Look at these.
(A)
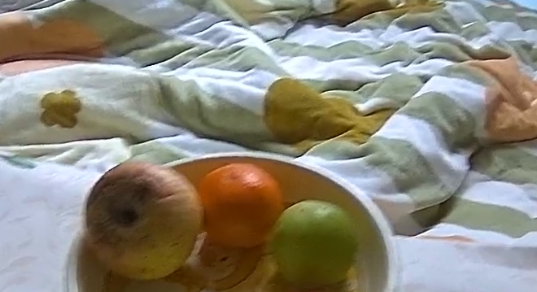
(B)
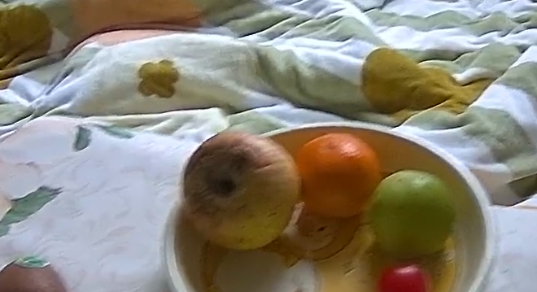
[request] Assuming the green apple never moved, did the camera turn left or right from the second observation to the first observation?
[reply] Right.
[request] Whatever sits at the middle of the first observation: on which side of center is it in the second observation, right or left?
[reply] Right.
